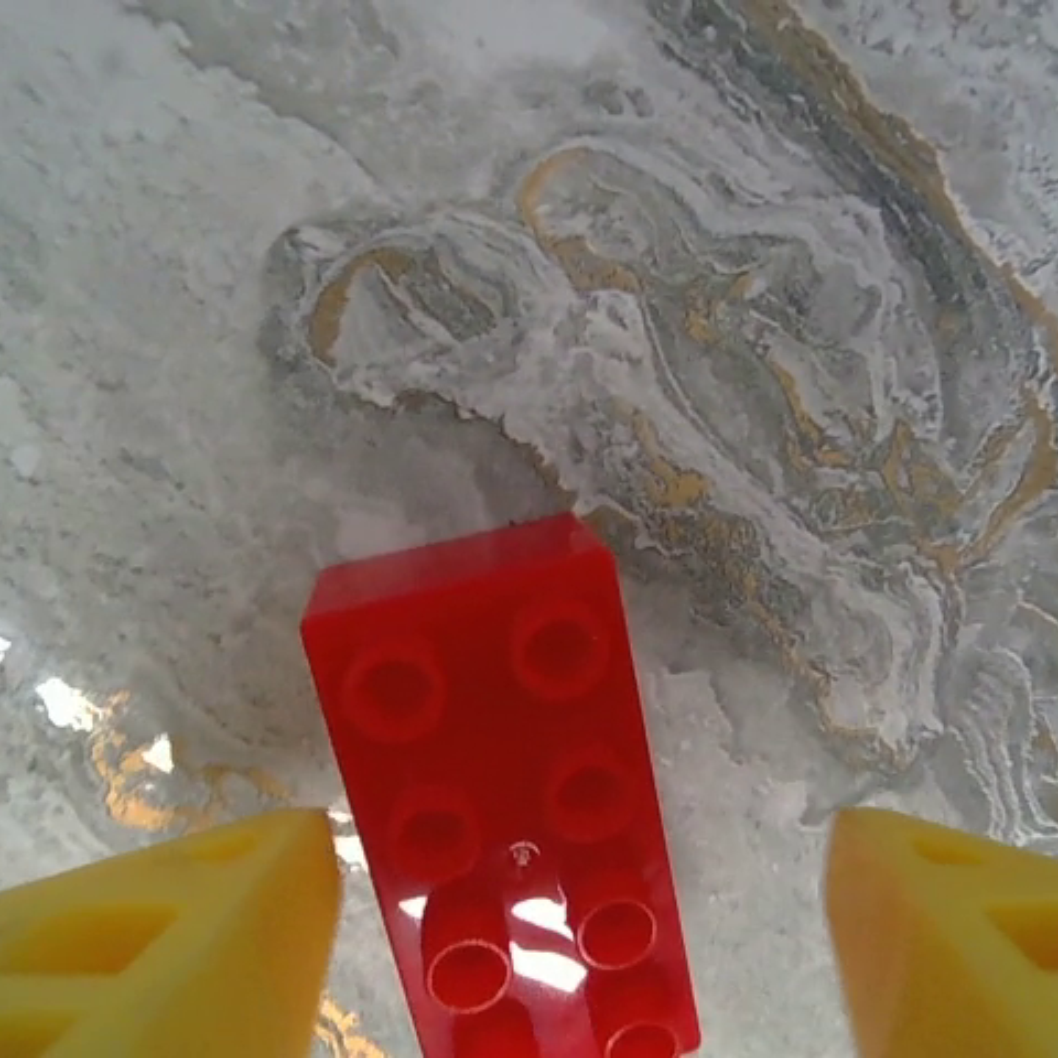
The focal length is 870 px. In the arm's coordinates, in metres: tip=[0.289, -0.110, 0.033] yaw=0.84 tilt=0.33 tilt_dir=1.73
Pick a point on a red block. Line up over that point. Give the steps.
Red block: at (472, 660)
Spot straight below the gripper: (580, 855)
Gap right in the image ≈ -0.011 m
Gap up in the image ≈ 0.023 m
Image right, in the arm's axes = (cos(yaw), sin(yaw)) = (cos(0.84), sin(0.84)) = (0.667, 0.745)
Image up, in the arm's axes = (-sin(yaw), cos(yaw)) = (-0.745, 0.667)
Move = gap right * image right + gap up * image up = -0.011 * (0.667, 0.745) + 0.023 * (-0.745, 0.667) = (-0.024, 0.007) m
New position = tip + move = (0.289, -0.110) + (-0.024, 0.007) = (0.265, -0.103) m
Length of the move = sqrt((-0.024)^2 + 0.007^2) = 0.025 m
Lined up already (within 0.02 m)? 0.025 >= 0.02, so no
